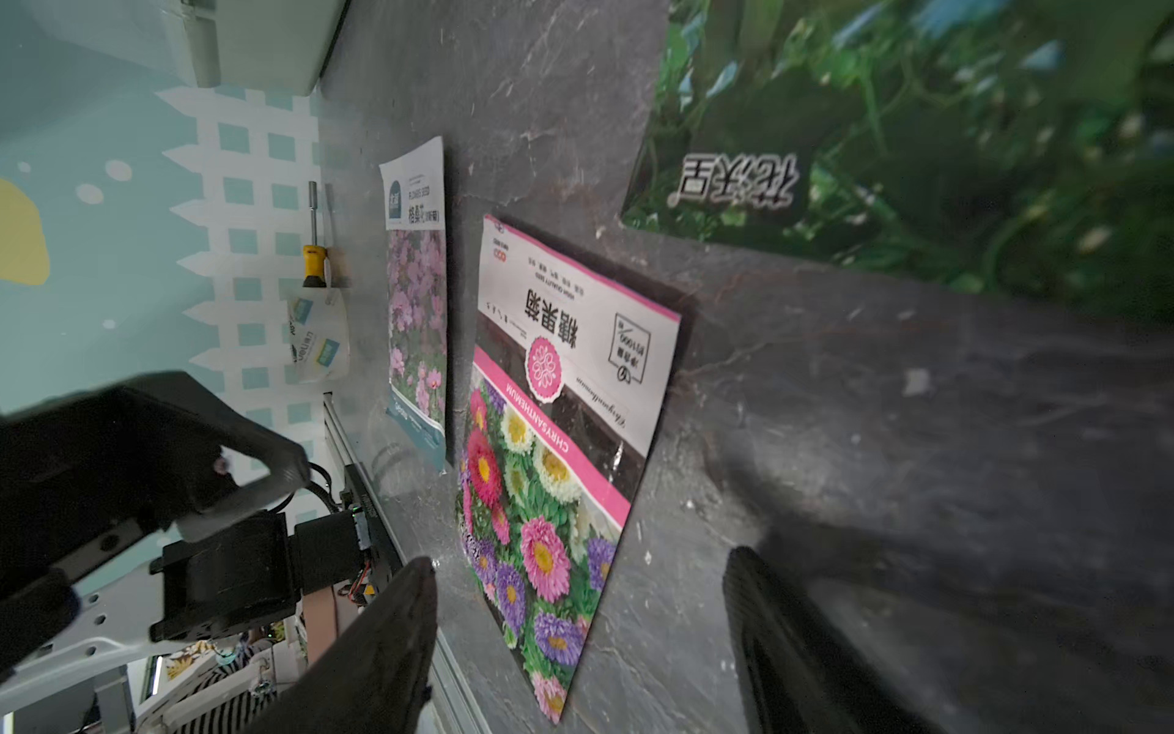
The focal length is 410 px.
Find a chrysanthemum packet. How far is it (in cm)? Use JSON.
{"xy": [576, 342], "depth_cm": 14.2}
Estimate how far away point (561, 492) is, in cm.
15.7
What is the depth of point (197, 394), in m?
0.17
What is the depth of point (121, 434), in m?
0.17
